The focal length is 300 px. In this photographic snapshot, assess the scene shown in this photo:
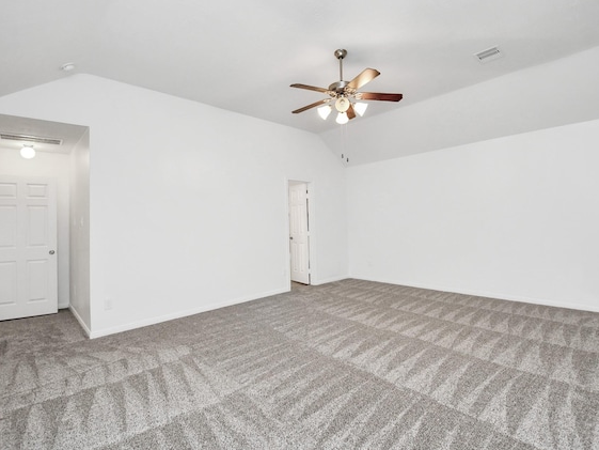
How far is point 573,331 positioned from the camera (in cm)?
335

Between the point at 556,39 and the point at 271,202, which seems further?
the point at 271,202

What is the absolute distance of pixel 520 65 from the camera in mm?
3528

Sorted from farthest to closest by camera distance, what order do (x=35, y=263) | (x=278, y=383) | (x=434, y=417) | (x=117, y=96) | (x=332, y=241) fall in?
(x=332, y=241) → (x=35, y=263) → (x=117, y=96) → (x=278, y=383) → (x=434, y=417)

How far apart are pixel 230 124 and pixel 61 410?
3995 millimetres

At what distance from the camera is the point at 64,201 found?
504 cm

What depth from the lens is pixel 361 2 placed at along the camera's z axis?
2.44 m

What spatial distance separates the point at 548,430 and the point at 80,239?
5.16 metres

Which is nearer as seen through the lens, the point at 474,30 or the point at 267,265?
the point at 474,30

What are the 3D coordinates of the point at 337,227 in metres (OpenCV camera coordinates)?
(0.88, 0.05, 6.75)

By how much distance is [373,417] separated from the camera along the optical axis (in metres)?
2.00

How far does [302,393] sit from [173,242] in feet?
9.22

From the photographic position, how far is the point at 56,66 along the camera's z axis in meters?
3.05

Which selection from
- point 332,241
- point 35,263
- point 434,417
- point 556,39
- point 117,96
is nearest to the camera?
point 434,417

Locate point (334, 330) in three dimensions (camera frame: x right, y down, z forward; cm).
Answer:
(43, 128, 361)

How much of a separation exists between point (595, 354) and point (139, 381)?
13.8 ft

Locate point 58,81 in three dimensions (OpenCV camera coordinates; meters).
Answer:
(-2.68, -1.59, 3.41)

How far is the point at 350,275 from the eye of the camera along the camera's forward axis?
6949 millimetres

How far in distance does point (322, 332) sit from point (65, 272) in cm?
441

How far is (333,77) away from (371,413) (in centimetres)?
354

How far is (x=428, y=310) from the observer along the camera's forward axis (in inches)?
171

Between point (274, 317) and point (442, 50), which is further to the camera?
point (274, 317)

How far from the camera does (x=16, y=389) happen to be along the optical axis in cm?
249
